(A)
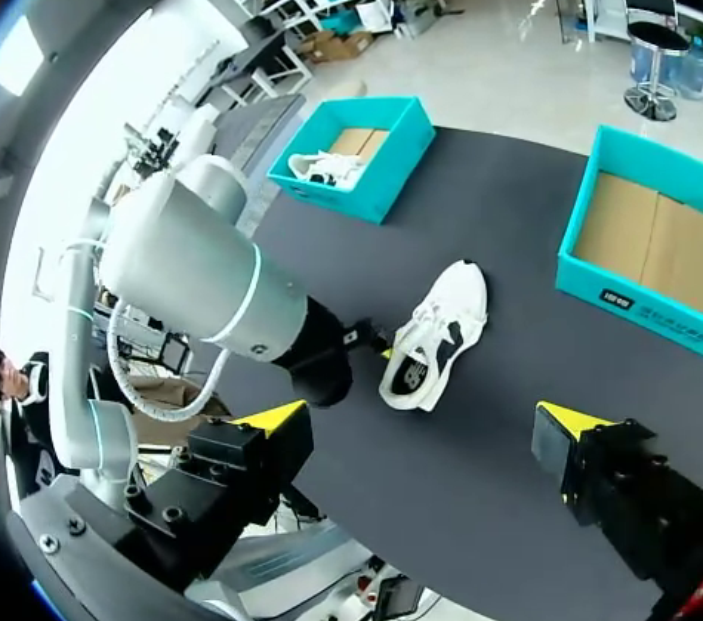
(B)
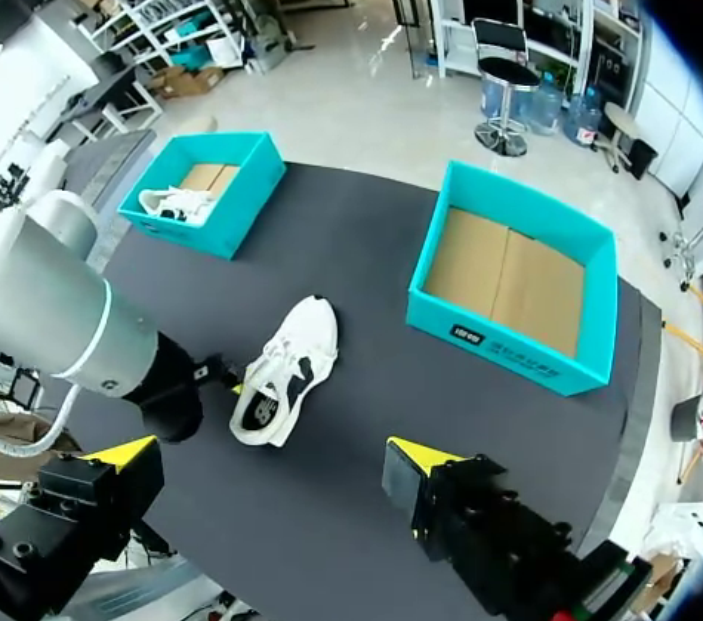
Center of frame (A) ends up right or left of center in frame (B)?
left
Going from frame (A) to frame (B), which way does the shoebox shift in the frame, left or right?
left
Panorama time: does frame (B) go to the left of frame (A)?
no
